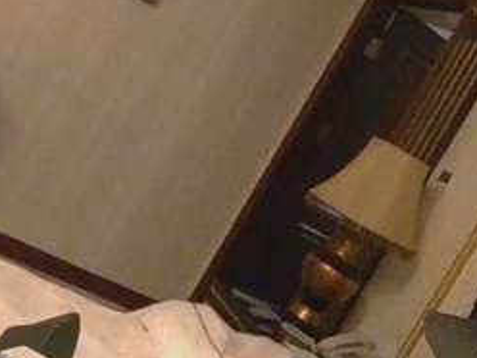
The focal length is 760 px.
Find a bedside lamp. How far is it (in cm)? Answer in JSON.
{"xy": [374, 193], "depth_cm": 251.4}
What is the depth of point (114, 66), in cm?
347.7
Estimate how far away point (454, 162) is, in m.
2.709
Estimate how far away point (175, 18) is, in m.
3.510
